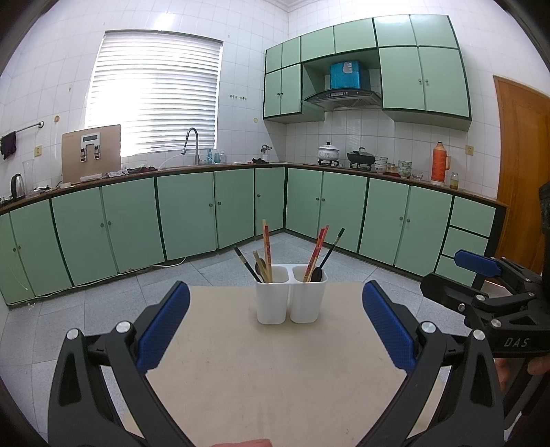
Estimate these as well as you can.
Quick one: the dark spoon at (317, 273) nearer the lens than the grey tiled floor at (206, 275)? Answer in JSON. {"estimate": true}
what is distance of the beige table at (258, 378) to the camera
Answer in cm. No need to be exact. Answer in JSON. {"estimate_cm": 31}
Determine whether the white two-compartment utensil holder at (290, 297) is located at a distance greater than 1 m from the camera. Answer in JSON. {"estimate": false}
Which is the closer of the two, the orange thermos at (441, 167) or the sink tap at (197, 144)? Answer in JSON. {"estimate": "orange thermos"}
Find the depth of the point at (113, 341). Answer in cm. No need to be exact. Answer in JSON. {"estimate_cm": 6}
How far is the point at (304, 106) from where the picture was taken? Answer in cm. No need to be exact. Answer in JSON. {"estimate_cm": 208}
